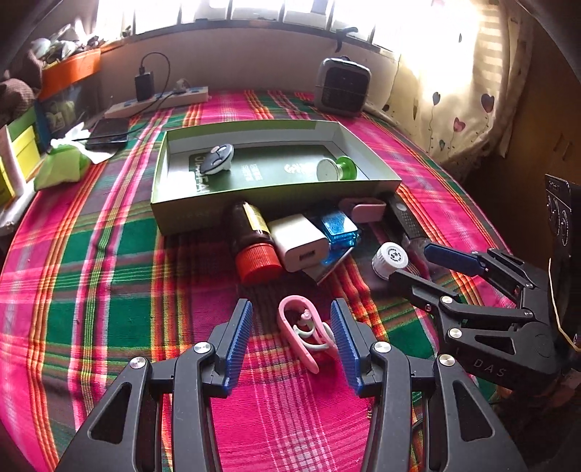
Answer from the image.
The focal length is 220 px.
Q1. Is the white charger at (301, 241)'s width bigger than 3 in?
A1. no

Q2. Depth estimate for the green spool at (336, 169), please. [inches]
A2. 8.2 in

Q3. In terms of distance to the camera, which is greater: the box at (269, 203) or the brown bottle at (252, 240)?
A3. the box

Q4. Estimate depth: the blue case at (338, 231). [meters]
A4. 0.158 m

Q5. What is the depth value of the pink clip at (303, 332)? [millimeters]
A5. 122 mm

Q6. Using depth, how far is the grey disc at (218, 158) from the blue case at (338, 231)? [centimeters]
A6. 14.1 cm

